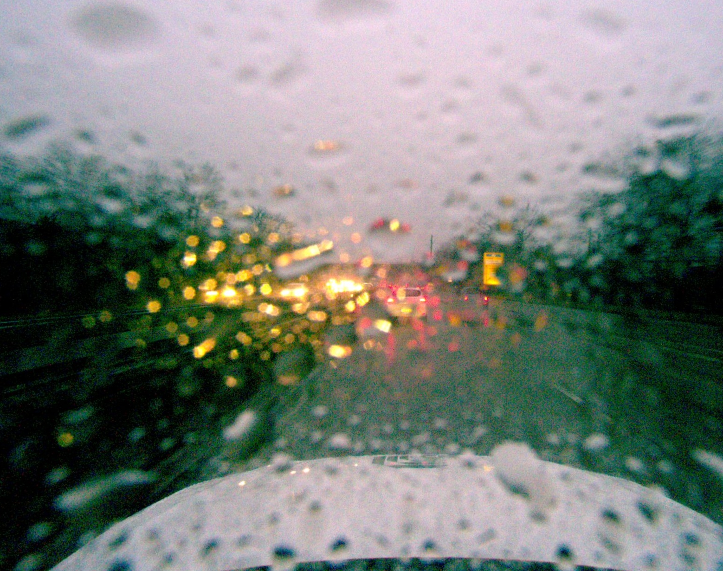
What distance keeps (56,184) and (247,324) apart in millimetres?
27457

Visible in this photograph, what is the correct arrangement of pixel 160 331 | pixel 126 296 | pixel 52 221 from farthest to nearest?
pixel 126 296 → pixel 52 221 → pixel 160 331

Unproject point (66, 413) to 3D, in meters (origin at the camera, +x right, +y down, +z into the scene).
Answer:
(-2.34, 1.02, 3.86)

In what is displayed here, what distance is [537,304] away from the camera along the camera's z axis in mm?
57050

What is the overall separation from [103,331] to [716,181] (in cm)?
2965

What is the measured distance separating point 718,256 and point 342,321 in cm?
2101

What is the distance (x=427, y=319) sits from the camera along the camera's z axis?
58.3 ft

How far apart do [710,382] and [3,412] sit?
27.8ft

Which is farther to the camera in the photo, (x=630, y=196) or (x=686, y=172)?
(x=630, y=196)

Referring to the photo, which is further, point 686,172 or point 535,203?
point 535,203

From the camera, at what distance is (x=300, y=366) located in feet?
28.3

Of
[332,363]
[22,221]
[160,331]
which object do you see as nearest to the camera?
[160,331]

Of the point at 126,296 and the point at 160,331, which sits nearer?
the point at 160,331

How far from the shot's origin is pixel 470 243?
59172 millimetres

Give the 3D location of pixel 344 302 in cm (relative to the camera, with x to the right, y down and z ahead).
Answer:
(-76, 86, 2322)

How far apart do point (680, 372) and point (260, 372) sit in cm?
722

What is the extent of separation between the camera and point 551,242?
56233 millimetres

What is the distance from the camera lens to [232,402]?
5.97m

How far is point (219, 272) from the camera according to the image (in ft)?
174

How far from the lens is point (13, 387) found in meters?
4.14

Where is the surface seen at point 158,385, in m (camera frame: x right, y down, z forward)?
(-2.21, 1.09, 5.21)

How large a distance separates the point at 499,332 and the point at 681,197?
34.0 meters

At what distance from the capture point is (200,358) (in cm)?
623
